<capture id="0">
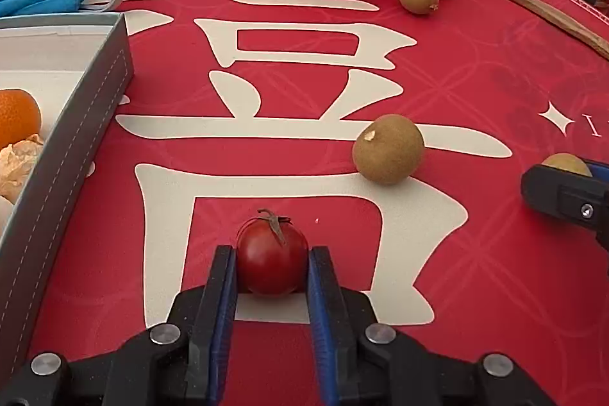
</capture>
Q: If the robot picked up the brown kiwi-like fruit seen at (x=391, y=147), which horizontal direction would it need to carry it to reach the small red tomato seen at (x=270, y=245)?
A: left
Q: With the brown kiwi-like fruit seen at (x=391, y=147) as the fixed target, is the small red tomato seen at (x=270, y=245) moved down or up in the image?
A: up
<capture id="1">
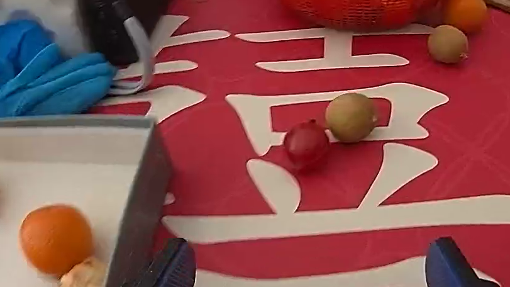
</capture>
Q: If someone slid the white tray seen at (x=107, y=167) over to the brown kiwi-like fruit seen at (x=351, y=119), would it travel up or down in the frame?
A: up
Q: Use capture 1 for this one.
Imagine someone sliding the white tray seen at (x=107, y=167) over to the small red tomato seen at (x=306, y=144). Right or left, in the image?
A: right
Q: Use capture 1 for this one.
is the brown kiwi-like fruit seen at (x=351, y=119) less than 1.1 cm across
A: No
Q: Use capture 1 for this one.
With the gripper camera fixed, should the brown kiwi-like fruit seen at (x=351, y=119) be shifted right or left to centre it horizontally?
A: left
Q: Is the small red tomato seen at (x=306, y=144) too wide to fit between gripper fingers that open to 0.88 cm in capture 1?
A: Yes
